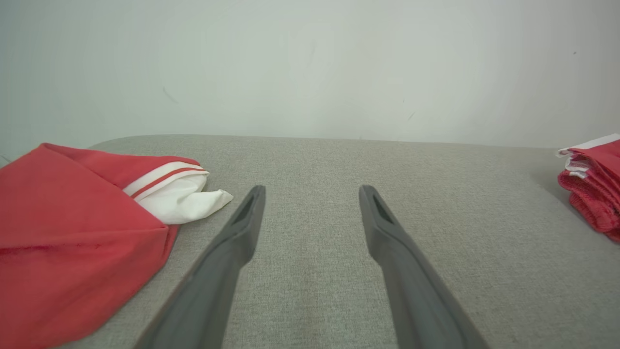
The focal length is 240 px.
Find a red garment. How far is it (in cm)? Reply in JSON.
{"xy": [87, 245], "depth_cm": 14.4}
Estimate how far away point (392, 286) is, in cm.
6.8
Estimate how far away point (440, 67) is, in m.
0.518
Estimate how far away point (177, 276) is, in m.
0.178
